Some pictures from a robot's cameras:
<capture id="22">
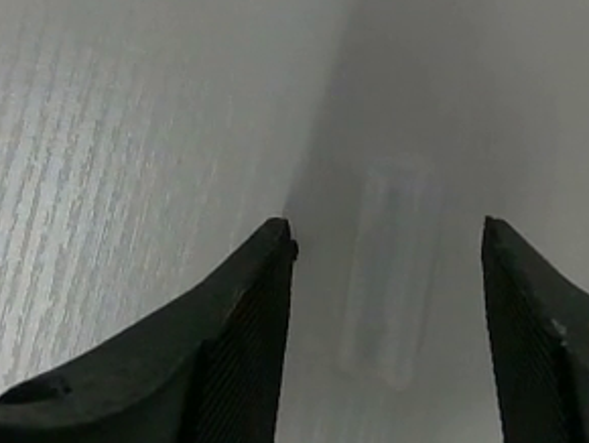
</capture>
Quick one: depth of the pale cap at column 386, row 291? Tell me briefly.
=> Depth: 15.7 cm.
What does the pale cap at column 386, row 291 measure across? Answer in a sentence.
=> My estimate is 1.5 cm.
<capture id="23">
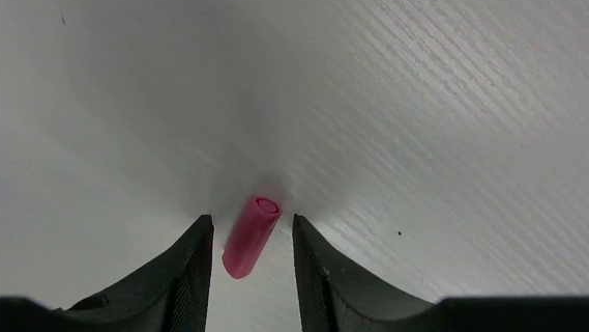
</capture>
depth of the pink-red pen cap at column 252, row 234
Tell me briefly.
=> Around 14.9 cm.
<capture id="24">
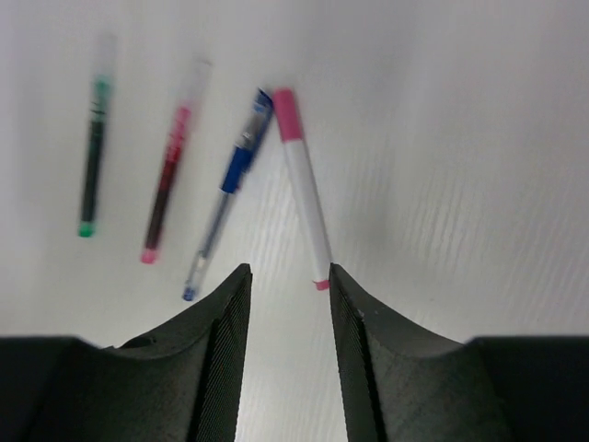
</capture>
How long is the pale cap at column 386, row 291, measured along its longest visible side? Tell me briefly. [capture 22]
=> Approximately 4.4 cm.
